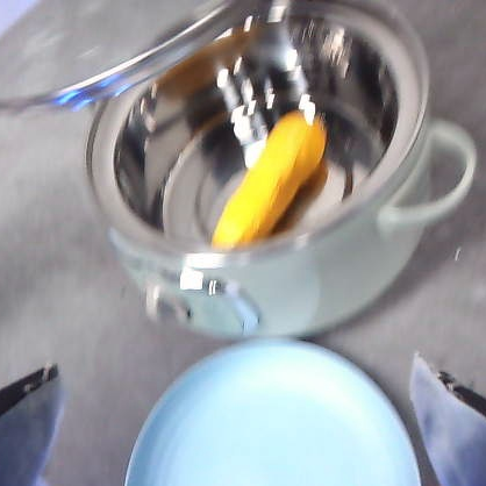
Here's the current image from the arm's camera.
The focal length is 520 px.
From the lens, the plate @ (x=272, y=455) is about thirty-seven centimetres away.
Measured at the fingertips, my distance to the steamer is twenty-one centimetres.
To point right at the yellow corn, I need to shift two centimetres to the right and zero centimetres up.
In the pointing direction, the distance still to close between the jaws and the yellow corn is twenty-seven centimetres.
